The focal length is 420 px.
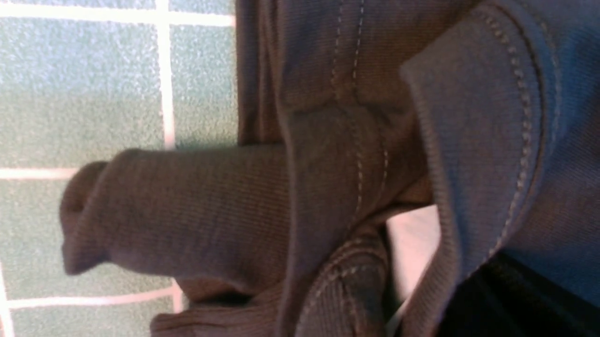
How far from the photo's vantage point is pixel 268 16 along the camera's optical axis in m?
0.108

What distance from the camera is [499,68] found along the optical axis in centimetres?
8.0

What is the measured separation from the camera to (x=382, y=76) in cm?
11.8

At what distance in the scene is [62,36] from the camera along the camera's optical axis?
103 mm

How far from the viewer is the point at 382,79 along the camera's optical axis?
11.8cm

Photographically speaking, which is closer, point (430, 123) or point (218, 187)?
point (430, 123)

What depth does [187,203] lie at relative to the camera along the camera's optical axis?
100mm

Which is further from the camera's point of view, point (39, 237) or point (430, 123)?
point (39, 237)

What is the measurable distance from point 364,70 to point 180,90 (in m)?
0.050

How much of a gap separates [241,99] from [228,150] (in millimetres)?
15

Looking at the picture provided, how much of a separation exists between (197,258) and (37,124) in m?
0.053

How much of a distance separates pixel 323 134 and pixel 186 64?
41 mm

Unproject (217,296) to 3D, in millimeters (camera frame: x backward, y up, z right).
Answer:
(-123, -36, -24)

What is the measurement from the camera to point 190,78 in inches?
4.43

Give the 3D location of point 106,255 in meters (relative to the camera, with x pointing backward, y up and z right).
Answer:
(-0.100, -0.019, -0.046)

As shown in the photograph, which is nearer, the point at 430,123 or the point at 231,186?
the point at 430,123

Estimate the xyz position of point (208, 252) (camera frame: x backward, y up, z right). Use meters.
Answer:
(-0.101, -0.019, -0.022)

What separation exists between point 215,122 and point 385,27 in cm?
5.3

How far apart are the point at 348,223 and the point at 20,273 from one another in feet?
0.301

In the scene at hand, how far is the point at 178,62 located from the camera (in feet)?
0.362

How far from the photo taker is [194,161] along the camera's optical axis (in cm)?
10.6
